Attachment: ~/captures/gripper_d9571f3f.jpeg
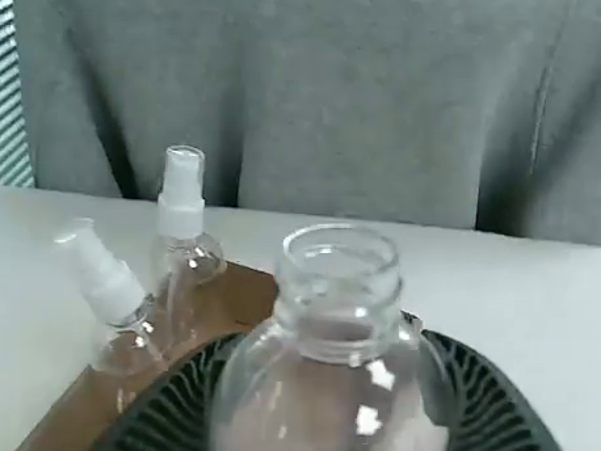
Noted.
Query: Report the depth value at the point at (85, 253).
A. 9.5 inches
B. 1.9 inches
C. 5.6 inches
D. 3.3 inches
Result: A
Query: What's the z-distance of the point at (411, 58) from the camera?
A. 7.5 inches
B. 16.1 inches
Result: B
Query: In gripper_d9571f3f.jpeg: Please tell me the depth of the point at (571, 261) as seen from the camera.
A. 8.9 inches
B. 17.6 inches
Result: B
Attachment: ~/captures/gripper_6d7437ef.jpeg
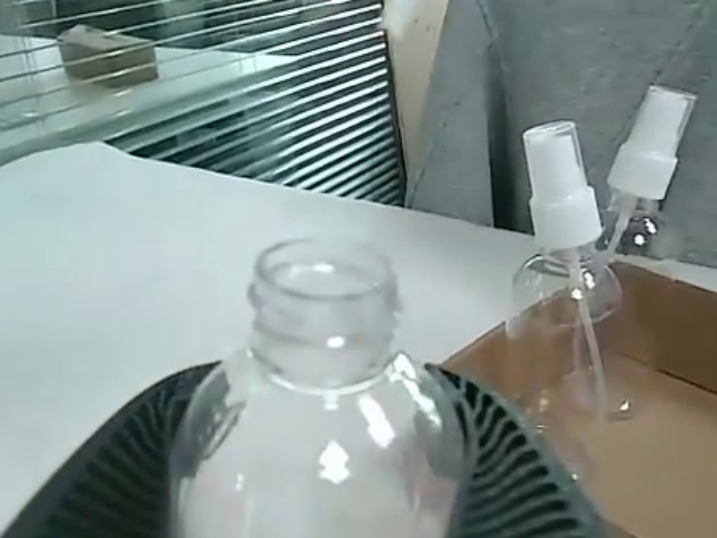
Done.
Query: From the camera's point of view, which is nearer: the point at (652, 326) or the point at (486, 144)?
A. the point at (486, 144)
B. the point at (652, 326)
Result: B
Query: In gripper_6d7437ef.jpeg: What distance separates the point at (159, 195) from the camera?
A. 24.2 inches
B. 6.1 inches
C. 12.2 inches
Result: A
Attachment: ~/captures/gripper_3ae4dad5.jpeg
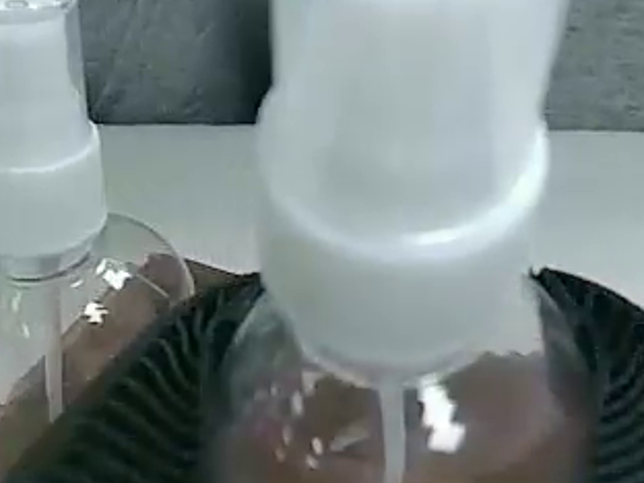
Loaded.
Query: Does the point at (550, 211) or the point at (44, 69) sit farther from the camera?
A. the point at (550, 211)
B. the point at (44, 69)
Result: A
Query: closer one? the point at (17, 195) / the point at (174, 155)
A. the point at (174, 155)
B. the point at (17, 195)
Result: B
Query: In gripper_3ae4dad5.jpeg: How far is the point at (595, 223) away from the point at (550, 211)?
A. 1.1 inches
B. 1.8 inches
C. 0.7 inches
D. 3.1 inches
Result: C
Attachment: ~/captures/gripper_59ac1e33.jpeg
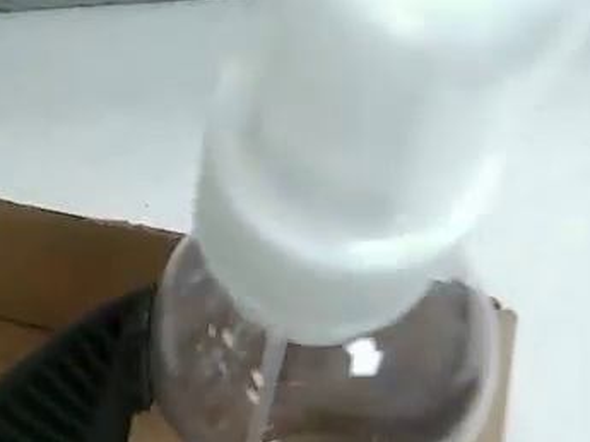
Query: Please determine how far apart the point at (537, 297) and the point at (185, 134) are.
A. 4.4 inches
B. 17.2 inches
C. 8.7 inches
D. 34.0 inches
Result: A
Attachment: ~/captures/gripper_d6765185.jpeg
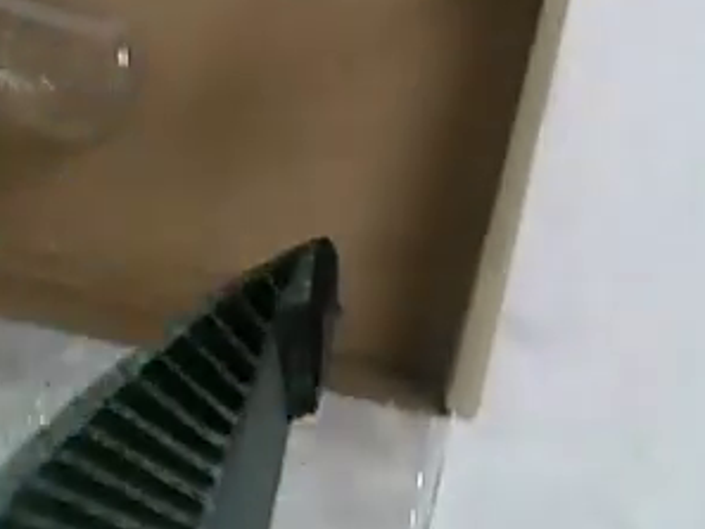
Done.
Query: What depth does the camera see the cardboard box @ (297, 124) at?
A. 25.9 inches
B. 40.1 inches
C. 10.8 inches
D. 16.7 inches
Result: C
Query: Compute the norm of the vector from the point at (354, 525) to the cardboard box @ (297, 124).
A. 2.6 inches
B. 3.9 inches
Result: B
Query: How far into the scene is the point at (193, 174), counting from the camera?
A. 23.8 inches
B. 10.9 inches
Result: B
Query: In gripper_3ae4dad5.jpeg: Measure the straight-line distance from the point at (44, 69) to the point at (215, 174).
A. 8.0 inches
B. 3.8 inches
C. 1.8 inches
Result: A
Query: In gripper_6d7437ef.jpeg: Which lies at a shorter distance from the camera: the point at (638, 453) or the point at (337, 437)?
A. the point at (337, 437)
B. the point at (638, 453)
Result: A
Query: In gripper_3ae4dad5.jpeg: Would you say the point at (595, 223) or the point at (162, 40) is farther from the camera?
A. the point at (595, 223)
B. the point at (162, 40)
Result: B
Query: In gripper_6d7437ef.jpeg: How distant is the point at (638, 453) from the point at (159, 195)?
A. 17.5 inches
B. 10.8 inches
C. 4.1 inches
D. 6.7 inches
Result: A
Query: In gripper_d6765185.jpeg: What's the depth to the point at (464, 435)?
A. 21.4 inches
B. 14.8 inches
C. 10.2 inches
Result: C
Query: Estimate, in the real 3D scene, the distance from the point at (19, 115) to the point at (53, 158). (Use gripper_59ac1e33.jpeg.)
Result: 1.0 inches.
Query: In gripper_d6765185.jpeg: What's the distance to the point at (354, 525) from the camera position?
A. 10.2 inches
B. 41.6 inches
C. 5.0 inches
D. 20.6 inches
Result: A
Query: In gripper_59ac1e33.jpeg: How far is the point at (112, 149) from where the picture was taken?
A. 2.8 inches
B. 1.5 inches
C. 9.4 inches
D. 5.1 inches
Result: C
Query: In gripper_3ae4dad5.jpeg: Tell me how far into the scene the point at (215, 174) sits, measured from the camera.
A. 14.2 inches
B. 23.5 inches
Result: A
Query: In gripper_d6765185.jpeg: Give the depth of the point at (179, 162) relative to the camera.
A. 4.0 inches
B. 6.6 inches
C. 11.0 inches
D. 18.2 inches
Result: C
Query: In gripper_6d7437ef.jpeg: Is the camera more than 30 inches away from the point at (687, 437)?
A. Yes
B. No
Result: B
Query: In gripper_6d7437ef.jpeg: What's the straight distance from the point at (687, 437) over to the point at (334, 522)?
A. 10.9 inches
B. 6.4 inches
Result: A
